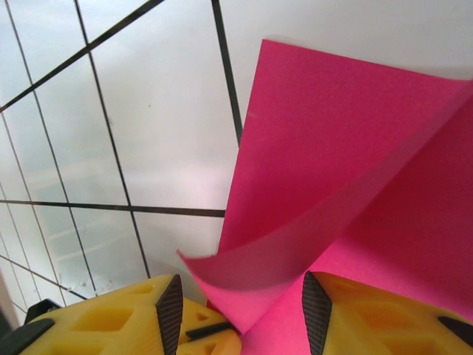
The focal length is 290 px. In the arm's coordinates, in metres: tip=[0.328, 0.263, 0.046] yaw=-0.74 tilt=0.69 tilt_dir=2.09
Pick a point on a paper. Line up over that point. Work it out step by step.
Paper: at (332, 141)
Spot straight below the gripper: (281, 256)
Offset right in the picture ≈ 0.014 m
Offset up in the picture ≈ 0.044 m
Picture right, in the arm's axes = (cos(yaw), sin(yaw)) = (cos(-0.74), sin(-0.74)) = (0.738, -0.674)
Picture up, in the arm's axes = (-sin(yaw), cos(yaw)) = (0.674, 0.738)
Move = offset right × picture right + offset up × picture up = 0.014 × (0.738, -0.674) + 0.044 × (0.674, 0.738) = (0.040, 0.023) m
Target = tip + move = (0.328, 0.263) + (0.040, 0.023) = (0.368, 0.286) m
Distance to move = √(0.040² + 0.023²) = 0.046 m
Lined up to begin with (within 0.02 m)? 0.046 ≥ 0.02, so no
